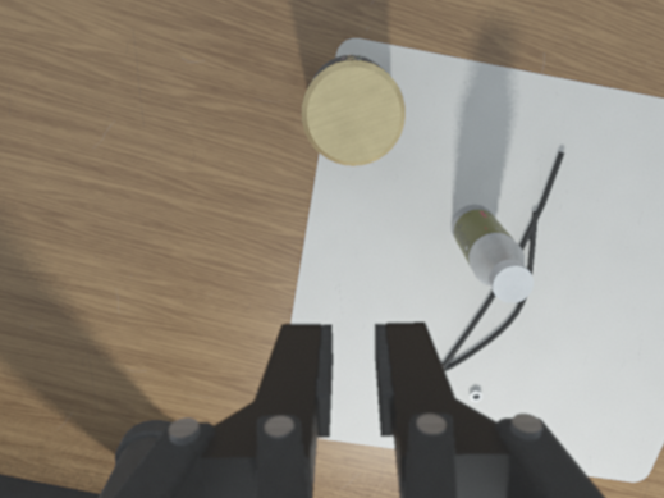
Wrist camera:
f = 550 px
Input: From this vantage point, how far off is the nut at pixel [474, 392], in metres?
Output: 0.593 metres
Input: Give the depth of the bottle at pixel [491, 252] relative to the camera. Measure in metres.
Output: 0.427 metres
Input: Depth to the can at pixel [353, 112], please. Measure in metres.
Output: 0.385 metres
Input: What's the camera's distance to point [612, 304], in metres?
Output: 0.559 metres
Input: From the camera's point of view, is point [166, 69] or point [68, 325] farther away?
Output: point [68, 325]
